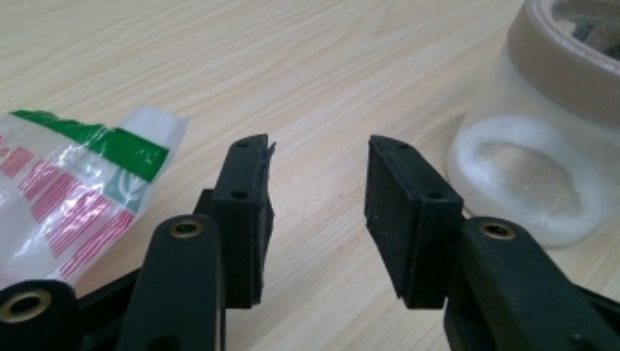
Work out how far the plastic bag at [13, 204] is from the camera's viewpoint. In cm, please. approximately 12.3 cm
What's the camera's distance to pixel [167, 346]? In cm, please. approximately 5.2 cm
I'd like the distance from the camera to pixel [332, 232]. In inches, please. approximately 7.5 in
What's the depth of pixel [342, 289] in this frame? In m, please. approximately 0.174 m
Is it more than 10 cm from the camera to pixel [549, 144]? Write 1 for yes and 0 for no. 1
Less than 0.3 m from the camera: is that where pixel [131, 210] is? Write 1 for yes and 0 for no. 1
